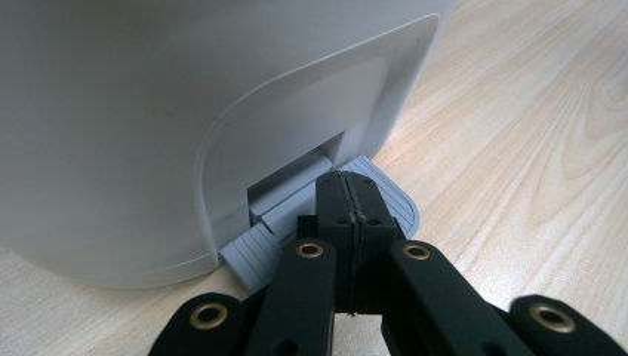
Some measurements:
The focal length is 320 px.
1. Compute the depth of the spot at pixel <513, 155> in camera coordinates. Answer in a sentence.
The depth at the spot at pixel <513, 155> is 163 mm.
2. Find which of the spot at pixel <62, 55> and the spot at pixel <551, 221> lies farther from the camera. Answer in a sentence.
Comparing the spot at pixel <62, 55> with the spot at pixel <551, 221>, the object at greater depth is the spot at pixel <551, 221>.
3. Give the depth of the spot at pixel <396, 238> relative to the camera. Answer in a sentence.
The picture puts the spot at pixel <396, 238> at a depth of 75 mm.
4. how far between the spot at pixel <468, 83> and the spot at pixel <551, 221>
Answer in a sentence.
The spot at pixel <468, 83> and the spot at pixel <551, 221> sit about 96 mm from each other.
5. Next: the spot at pixel <493, 209> or the spot at pixel <468, 83>, which is closer to the camera? Answer in a sentence.
Between the spot at pixel <493, 209> and the spot at pixel <468, 83>, the one that comes first in depth is the spot at pixel <493, 209>.
6. Tell me how far into the scene the spot at pixel <92, 328> sits, measured from the camera. Answer in a sentence.
The z-distance from the camera to the spot at pixel <92, 328> is 97 mm.
